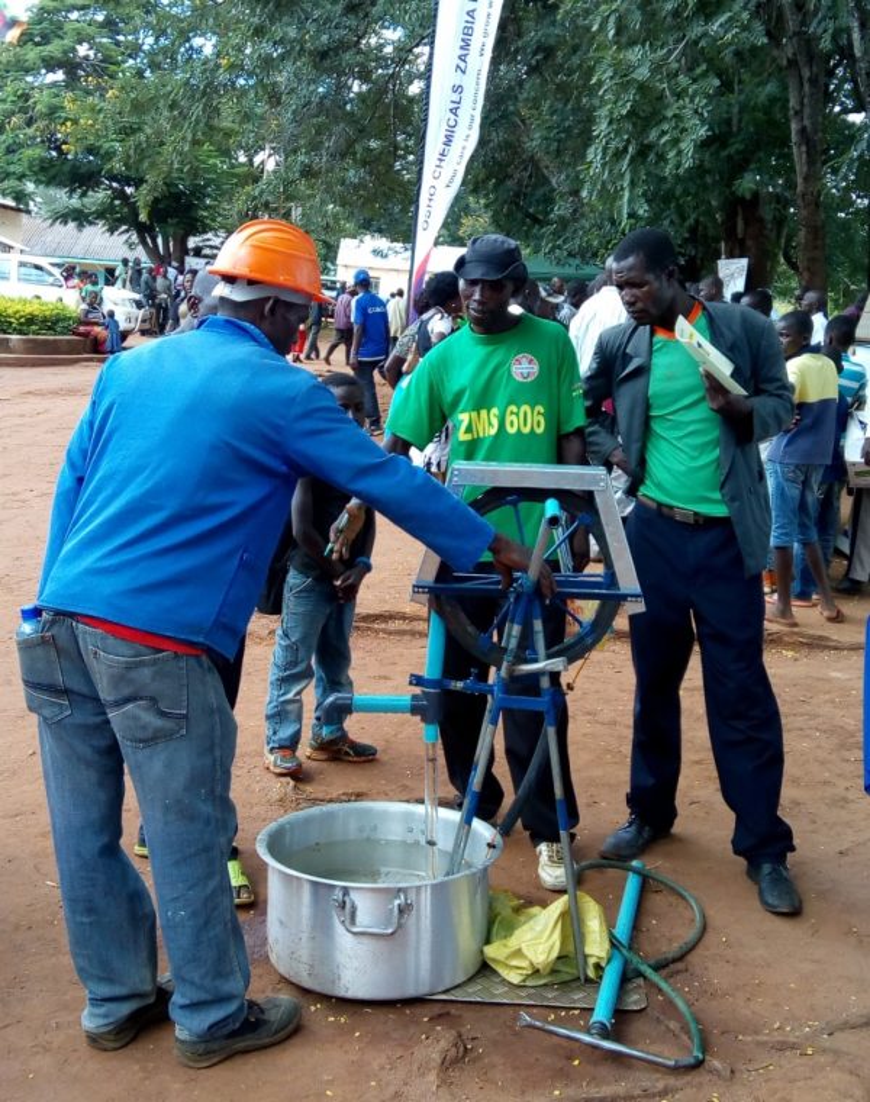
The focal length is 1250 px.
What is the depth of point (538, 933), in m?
3.494
